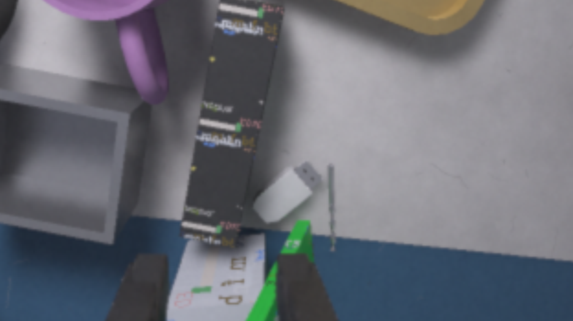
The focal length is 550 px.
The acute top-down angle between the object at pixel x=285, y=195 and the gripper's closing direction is 43 degrees.
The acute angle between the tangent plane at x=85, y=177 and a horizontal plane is 1 degree.
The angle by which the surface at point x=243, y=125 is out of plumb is 90 degrees.
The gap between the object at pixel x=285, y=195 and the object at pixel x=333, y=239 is 0.4cm.
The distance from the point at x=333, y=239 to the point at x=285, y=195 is 4.0cm.
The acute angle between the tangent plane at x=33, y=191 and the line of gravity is 0 degrees.
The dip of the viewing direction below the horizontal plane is 72 degrees.
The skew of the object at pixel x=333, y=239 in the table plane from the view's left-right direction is 88 degrees.
